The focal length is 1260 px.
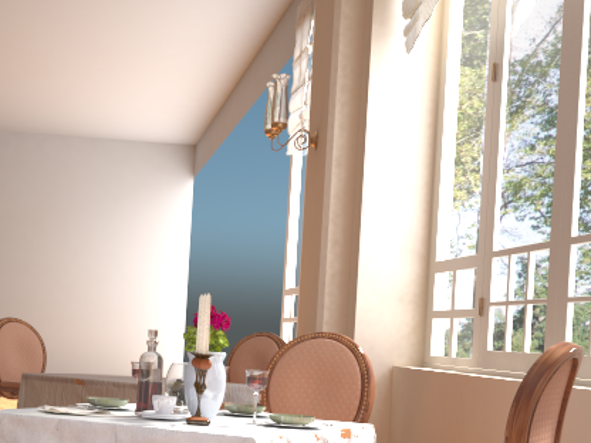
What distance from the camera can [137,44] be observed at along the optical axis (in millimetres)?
13810

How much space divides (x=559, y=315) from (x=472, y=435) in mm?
657

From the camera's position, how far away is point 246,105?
1455cm

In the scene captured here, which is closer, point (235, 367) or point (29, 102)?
point (235, 367)

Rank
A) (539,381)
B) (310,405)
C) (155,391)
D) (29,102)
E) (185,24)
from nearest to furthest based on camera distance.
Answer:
(539,381) → (155,391) → (310,405) → (185,24) → (29,102)

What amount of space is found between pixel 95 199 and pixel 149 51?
22.0 feet

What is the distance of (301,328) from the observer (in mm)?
6706

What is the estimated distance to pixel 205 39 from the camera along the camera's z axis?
13.4 m

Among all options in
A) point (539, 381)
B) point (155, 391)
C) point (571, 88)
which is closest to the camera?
point (539, 381)

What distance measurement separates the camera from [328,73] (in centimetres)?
649

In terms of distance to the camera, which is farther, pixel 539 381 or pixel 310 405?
pixel 310 405

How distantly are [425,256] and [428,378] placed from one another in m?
0.87

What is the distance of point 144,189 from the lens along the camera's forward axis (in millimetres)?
20611

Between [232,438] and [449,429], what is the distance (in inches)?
99.8

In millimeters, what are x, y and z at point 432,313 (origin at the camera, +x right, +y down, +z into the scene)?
(658, 443, 6085)

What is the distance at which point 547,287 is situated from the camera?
4.65 meters

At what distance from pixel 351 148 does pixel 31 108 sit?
1247 cm

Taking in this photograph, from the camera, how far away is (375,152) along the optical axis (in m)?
6.23

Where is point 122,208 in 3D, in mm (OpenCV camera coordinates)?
(-2816, -217, 20526)

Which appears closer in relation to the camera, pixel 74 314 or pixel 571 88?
pixel 571 88

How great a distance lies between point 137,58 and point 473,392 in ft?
33.6

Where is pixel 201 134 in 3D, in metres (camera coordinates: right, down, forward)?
(-1.47, -1.34, 19.65)

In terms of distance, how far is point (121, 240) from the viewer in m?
20.5
